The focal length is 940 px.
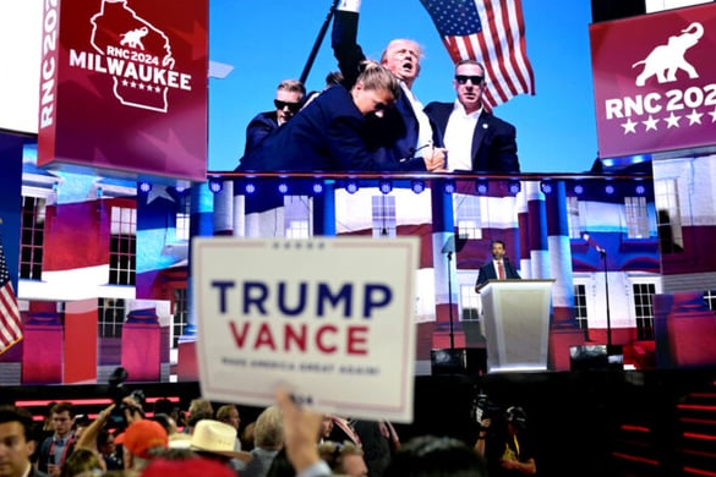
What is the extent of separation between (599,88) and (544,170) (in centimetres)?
227

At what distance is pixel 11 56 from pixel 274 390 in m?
14.5

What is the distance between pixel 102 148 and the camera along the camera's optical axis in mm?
14895

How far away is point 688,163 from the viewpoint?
57.9ft

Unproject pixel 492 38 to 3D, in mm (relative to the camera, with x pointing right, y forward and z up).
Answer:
(2805, 19449, 4168)

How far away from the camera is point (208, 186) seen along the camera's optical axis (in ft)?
58.6

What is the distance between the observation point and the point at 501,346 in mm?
13357

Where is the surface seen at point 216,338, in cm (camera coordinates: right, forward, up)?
(-40, 267, -28)

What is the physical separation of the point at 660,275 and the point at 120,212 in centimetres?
1080

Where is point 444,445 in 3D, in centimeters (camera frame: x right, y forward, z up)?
(23, 247, -54)

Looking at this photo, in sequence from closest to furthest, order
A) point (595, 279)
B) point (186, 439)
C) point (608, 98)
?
point (186, 439) → point (608, 98) → point (595, 279)

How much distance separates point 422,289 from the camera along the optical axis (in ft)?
64.6

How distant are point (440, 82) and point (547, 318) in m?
7.16

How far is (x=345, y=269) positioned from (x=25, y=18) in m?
14.8

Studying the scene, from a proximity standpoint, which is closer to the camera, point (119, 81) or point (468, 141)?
point (119, 81)

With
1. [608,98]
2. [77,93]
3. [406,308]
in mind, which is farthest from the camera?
[608,98]

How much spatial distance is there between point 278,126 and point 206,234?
8.93 feet

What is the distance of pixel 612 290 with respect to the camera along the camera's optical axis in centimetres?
2115

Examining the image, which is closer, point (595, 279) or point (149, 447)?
point (149, 447)

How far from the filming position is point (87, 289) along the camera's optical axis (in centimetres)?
1595

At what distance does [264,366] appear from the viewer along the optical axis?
8.47 ft

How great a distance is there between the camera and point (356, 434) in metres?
7.71

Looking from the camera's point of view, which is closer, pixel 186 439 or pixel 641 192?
pixel 186 439
